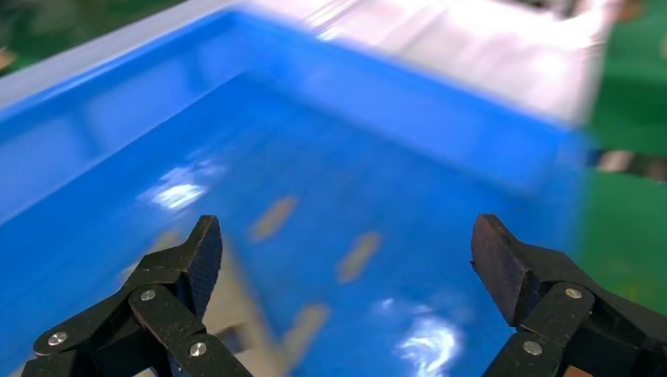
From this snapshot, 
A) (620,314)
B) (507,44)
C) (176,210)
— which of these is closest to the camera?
(620,314)

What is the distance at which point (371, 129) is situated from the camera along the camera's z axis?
40.9 cm

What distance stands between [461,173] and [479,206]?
1.56 inches

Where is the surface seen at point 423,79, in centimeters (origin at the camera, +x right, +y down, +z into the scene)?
(7.7, -9.3, 34.3)

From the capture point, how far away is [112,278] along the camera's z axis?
0.957ft

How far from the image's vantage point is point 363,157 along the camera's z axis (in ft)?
1.262

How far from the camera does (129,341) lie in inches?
3.83

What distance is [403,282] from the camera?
299 millimetres

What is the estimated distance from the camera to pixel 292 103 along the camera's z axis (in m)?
0.436

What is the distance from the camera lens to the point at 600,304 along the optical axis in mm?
106

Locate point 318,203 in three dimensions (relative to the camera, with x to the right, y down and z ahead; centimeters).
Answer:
(-1.4, 1.4, 34.7)

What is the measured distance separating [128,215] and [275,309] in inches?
6.16

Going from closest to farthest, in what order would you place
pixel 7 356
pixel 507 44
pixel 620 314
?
pixel 620 314 < pixel 7 356 < pixel 507 44

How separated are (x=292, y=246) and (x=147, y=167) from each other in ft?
0.544

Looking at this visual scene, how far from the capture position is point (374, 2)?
65.8cm

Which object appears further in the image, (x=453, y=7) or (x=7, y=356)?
(x=453, y=7)

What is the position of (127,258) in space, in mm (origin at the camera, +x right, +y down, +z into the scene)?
(-163, 56, 304)

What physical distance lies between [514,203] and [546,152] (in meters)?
0.053

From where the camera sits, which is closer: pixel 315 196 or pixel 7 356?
pixel 7 356

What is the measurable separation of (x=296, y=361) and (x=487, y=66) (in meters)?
0.422

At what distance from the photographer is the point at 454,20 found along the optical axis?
0.598 m

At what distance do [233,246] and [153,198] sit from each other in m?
0.092
